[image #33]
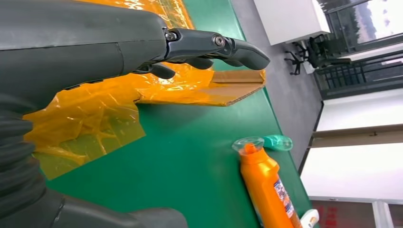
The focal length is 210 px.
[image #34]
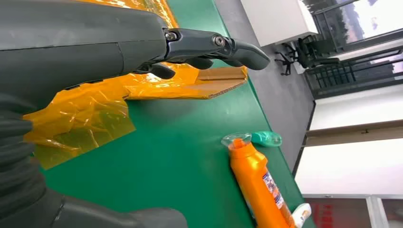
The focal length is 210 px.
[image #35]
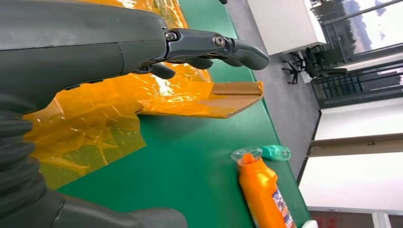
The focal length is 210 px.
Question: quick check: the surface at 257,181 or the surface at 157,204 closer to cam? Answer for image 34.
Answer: It's the surface at 157,204.

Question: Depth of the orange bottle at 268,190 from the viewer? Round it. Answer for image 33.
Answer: Estimated at 0.46m.

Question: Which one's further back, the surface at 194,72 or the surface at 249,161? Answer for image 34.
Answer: The surface at 249,161, I'd say.

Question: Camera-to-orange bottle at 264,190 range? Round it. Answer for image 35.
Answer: 0.46m, roughly.

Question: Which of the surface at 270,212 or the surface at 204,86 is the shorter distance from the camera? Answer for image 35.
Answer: The surface at 204,86 is closer.

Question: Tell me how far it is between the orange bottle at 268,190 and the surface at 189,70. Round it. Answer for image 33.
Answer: They're about 0.32m apart.

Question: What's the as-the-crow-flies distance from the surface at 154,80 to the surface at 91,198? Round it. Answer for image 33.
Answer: Close to 0.17m.

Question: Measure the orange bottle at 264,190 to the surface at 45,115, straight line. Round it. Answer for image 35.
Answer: Straight line: 0.43m.

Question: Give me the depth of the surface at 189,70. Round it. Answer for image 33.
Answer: The surface at 189,70 sits about 0.35m away.

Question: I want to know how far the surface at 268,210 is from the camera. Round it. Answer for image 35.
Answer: Maybe 0.47m.

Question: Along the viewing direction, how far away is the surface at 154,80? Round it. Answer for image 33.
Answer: About 0.30m.

